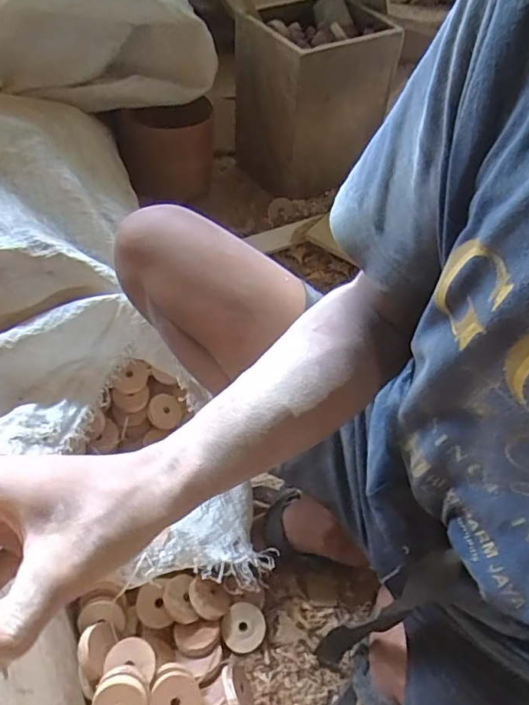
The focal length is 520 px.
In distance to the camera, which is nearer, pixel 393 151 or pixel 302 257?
pixel 393 151

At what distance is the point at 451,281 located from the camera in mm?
267

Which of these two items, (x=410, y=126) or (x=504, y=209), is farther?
(x=410, y=126)

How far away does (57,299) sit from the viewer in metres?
0.698

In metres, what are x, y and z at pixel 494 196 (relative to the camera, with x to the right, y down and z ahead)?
(0.103, -0.071, 0.232)

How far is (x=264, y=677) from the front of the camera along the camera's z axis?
582mm

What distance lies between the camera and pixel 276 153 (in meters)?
0.995

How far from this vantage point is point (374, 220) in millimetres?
336

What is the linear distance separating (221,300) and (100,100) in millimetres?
590

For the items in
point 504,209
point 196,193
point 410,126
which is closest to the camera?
point 504,209

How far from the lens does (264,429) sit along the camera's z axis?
0.308 m

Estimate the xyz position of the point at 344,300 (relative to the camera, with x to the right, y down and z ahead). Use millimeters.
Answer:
(59, -38, 379)

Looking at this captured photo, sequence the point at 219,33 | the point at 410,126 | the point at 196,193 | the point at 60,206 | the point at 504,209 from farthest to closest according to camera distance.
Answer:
1. the point at 219,33
2. the point at 196,193
3. the point at 60,206
4. the point at 410,126
5. the point at 504,209

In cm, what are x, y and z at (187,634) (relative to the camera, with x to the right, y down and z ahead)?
(-8.8, 32.4, 59.7)

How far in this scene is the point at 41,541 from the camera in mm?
228

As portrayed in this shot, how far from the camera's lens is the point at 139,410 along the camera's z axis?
0.751 meters

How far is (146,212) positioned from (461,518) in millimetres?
410

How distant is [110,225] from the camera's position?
0.739 meters

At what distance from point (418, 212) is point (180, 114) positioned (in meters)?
0.774

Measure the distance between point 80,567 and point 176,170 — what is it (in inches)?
34.19

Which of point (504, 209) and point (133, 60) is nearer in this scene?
point (504, 209)

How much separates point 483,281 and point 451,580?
24.1cm

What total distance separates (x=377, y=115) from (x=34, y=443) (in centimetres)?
87.6
